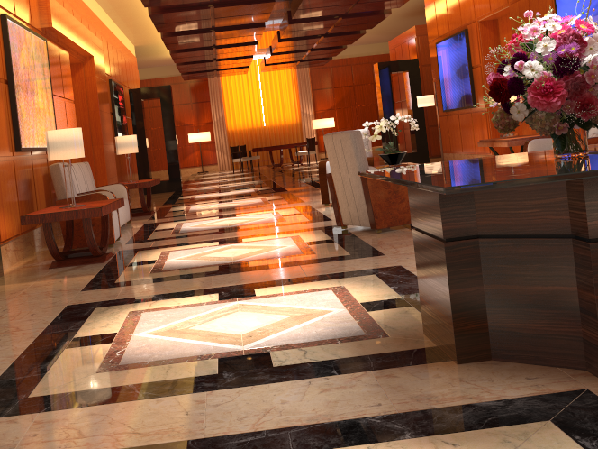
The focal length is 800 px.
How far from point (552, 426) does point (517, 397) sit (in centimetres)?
29

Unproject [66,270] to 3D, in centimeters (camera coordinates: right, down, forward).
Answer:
(-208, 41, 710)

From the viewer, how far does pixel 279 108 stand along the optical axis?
30.0m

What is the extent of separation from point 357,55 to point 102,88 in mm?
17690

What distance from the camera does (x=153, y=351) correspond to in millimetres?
3940

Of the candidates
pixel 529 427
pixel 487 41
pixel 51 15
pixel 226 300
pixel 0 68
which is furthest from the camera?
pixel 487 41

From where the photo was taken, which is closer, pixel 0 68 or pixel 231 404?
pixel 231 404

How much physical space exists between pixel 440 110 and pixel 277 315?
13293mm

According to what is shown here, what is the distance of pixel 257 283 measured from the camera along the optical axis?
5.48 meters

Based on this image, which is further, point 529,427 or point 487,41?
point 487,41

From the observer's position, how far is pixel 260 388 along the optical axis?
10.5 feet

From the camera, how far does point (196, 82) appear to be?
29743 millimetres

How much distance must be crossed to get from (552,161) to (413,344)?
99 centimetres

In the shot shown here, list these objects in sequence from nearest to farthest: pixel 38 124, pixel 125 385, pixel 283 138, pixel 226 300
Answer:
pixel 125 385
pixel 226 300
pixel 38 124
pixel 283 138

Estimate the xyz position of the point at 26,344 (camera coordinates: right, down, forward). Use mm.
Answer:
(-1482, 653, 4353)

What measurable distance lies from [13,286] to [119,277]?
904mm

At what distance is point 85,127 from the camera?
13510 mm

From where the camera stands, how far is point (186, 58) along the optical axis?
2009 cm

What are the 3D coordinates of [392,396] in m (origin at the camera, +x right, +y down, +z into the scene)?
(0.33, 0.61, 2.95)

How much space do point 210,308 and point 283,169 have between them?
20363mm

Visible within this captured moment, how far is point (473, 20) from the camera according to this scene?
1424 centimetres

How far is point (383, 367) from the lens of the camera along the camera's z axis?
3307mm

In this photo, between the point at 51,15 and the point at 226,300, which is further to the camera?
the point at 51,15
